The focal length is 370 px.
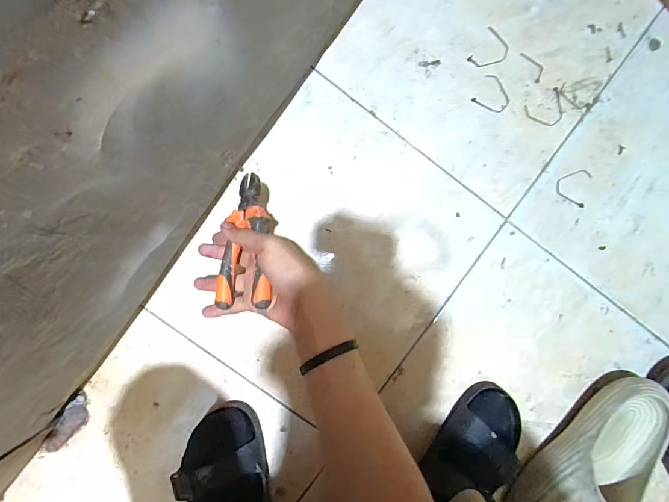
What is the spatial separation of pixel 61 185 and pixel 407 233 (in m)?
0.393

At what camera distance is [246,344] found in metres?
0.526

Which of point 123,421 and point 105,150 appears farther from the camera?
point 123,421

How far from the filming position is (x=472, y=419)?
0.481 m

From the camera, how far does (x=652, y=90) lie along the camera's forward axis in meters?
0.525

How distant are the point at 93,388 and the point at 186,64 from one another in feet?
1.523

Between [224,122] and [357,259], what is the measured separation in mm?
242

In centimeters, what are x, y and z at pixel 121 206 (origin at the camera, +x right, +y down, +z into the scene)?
(-17.1, -3.6, 31.3)

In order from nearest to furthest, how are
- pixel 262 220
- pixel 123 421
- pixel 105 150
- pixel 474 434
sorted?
pixel 105 150, pixel 262 220, pixel 474 434, pixel 123 421

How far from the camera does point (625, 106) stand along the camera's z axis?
0.521 metres

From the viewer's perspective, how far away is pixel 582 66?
52.9 cm

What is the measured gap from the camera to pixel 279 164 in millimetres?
522

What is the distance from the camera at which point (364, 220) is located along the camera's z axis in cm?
51.6

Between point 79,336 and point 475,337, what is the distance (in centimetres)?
48.3

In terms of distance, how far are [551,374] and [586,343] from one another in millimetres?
68

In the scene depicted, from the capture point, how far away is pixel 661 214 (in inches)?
20.76

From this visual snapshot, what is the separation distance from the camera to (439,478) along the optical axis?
0.486 metres

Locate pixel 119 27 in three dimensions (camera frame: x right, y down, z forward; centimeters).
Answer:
(-10.9, -11.4, 20.2)

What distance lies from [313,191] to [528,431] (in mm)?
457

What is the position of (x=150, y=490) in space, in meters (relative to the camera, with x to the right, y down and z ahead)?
(-0.253, 0.334, 0.519)

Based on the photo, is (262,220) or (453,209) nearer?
(262,220)

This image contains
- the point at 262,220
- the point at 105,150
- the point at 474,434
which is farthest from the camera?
the point at 474,434

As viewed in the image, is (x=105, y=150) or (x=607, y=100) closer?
(x=105, y=150)
